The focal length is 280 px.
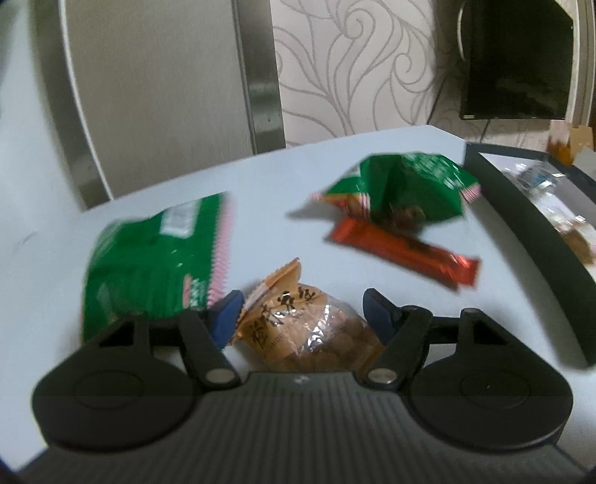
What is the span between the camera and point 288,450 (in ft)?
0.127

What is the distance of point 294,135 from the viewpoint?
534 millimetres

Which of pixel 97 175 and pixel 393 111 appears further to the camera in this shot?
pixel 393 111

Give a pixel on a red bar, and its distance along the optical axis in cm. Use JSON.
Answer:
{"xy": [402, 250], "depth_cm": 20.4}

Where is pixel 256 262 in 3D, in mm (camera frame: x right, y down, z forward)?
(-36, 26, 220)

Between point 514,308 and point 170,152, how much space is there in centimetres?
49.3

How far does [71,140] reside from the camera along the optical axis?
316mm

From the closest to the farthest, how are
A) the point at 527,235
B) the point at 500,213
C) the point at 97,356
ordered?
the point at 97,356, the point at 527,235, the point at 500,213

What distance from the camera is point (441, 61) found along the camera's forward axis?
53.5cm

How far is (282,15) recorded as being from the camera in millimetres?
383

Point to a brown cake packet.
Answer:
(306, 328)

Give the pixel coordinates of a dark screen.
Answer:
(518, 60)

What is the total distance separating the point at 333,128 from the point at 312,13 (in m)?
0.248

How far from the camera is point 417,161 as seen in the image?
199mm

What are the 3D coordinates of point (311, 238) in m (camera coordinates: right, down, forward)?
(0.009, 0.007, 0.239)

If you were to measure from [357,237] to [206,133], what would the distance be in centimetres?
32.7

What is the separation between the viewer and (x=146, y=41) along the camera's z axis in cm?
29.5

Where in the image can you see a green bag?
[157,261]

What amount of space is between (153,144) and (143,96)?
0.273ft

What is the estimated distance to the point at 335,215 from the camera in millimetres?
263

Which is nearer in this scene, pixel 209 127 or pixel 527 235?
pixel 527 235
